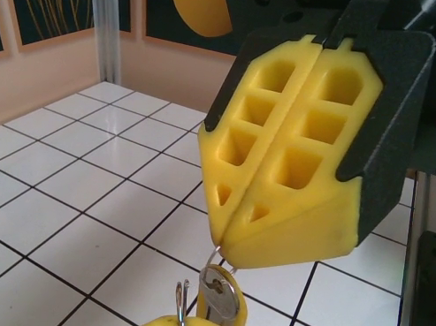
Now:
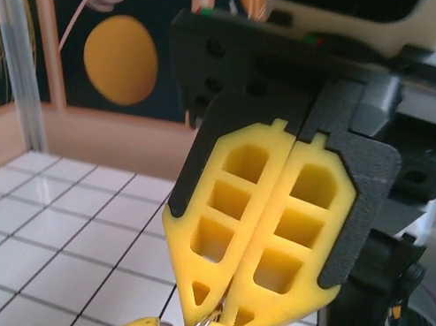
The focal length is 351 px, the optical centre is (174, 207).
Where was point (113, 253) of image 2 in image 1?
[180, 188]
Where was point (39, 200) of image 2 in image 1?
[109, 129]
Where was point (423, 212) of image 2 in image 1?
moved
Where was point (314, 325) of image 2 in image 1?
[398, 295]
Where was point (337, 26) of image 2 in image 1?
out of view
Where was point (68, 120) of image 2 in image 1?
[145, 52]
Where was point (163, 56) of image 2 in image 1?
out of view
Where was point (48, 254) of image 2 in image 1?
[114, 181]
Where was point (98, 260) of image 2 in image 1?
[165, 193]
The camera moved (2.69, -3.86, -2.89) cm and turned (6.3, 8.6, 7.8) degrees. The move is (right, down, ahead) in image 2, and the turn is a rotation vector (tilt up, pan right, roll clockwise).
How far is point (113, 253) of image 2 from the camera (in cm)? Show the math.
In image 1: (180, 188)
Lens distortion: small
Corrected for the turn = (180, 188) rotated by (-6.3, -8.6, -7.8) degrees = (127, 230)
Disparity in y = 230 - 253 = -23 px
Pixels from centre = 230 - 207 = 23 px
Depth = (focal length · move down - pixels from centre · move ahead) / disparity = (351 · (-3.86) - 23 · (-2.89)) / (-23) = (-1354.86 - (-66.47)) / (-23) = -1288.39 / (-23) = 56.0 cm
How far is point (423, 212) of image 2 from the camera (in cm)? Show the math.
In image 1: it moved, so can't triangulate
Depth ≈ 12.5 cm
